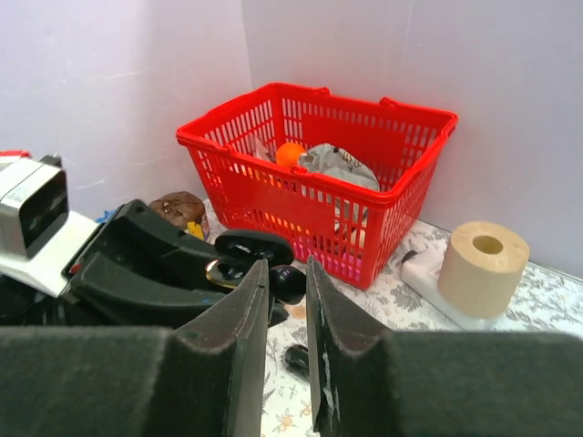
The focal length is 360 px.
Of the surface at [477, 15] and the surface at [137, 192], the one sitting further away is the surface at [137, 192].
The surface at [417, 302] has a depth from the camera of 24.7 in.
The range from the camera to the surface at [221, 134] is 30.2 in.
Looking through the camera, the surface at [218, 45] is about 33.0 in away.
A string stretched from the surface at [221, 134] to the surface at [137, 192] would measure 9.7 in.
